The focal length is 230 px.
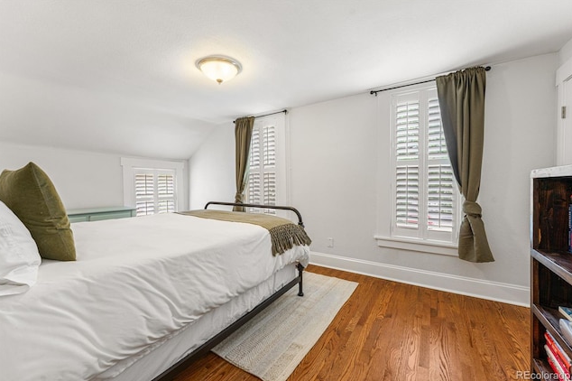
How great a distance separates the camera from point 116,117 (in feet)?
11.4

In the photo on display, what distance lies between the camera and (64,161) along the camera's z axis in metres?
3.50

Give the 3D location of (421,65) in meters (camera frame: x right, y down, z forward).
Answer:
(1.36, -1.25, 2.34)

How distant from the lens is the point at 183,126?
4258 millimetres

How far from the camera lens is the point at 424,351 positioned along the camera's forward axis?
5.39ft

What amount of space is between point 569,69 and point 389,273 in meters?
2.44

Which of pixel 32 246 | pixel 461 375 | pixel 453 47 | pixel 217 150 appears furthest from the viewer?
pixel 217 150

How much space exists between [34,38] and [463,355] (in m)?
3.93

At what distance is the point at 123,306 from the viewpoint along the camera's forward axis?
1.02m

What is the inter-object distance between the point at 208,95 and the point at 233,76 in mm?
935

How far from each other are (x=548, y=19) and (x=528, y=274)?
2.14m

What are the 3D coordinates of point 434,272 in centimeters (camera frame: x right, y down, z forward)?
(167, 92, 264)

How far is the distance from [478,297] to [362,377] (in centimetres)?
178

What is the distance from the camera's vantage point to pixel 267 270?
1825 millimetres

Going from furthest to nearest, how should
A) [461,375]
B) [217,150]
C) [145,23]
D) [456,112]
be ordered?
[217,150] → [456,112] → [145,23] → [461,375]

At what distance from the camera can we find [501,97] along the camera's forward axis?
2304 millimetres

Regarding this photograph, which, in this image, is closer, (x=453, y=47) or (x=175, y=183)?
(x=453, y=47)

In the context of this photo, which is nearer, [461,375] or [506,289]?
[461,375]

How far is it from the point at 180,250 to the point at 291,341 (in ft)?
3.52

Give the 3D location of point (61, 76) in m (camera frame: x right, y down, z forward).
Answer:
(-2.36, -1.20, 2.47)

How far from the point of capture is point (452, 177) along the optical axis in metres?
2.50

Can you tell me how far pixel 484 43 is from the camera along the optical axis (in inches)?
78.5
